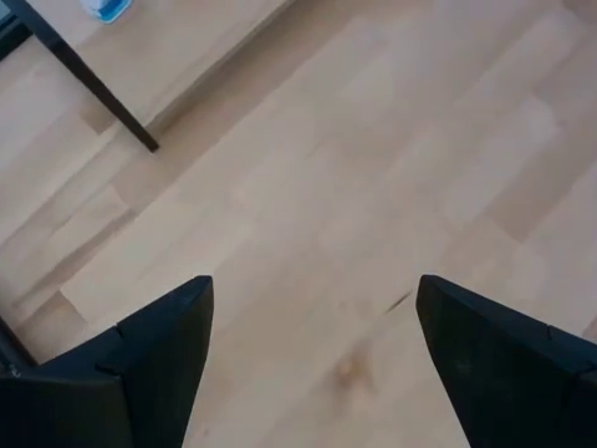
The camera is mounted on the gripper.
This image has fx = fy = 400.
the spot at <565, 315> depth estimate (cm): 38.9
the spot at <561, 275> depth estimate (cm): 39.5
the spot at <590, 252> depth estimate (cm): 40.0
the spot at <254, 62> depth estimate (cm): 43.0
